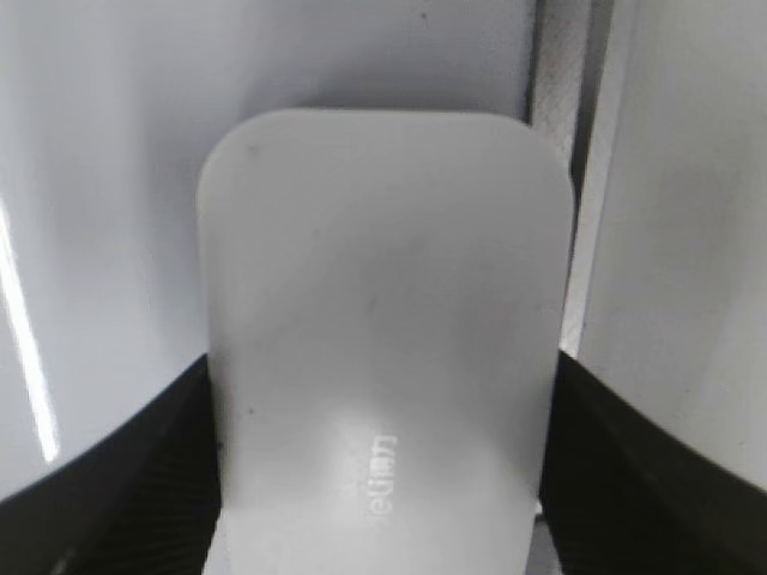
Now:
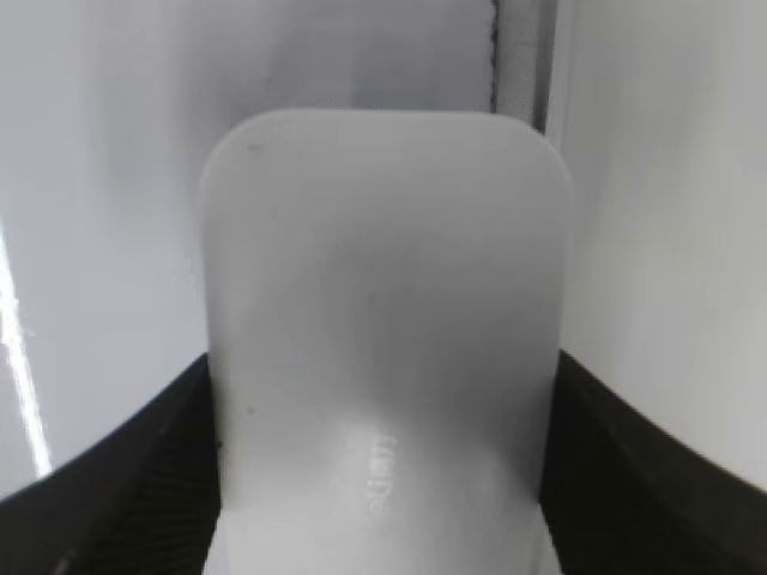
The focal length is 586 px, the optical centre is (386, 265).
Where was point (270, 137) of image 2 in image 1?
moved
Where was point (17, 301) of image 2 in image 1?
out of view
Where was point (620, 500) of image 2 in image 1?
on the gripper
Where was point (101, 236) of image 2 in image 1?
out of view
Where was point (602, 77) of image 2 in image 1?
out of view
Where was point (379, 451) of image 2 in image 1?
moved
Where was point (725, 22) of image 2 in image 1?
out of view
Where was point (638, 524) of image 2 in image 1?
on the gripper
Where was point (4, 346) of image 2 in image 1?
out of view
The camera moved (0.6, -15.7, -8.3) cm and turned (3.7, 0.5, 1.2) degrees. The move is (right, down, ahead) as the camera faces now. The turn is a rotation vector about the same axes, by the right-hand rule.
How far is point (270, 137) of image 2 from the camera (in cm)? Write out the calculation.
Same point in image 1: it moved, so can't triangulate
Estimated depth ≈ 9.0 cm
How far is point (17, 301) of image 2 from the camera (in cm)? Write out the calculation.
Same point in image 1: out of view, so can't triangulate
Estimated depth ≈ 16.8 cm
